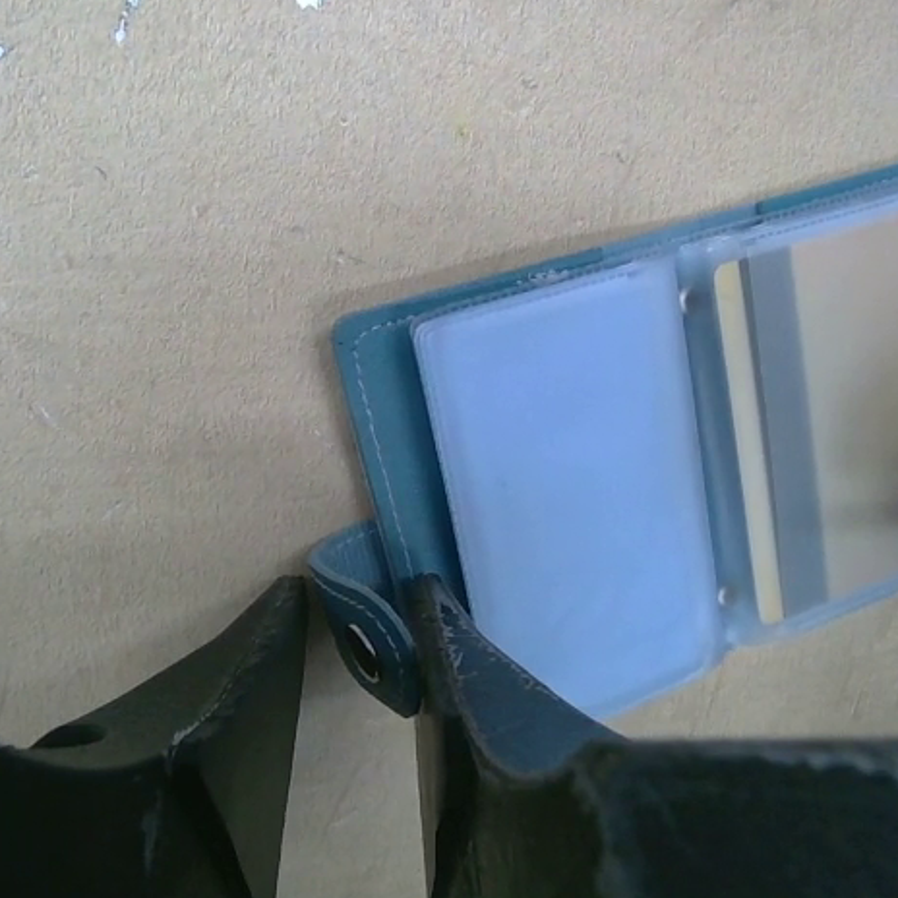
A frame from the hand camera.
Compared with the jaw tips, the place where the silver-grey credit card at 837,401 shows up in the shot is higher.
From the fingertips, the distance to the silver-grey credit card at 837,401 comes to 0.118 m.
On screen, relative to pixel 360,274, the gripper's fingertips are lower.
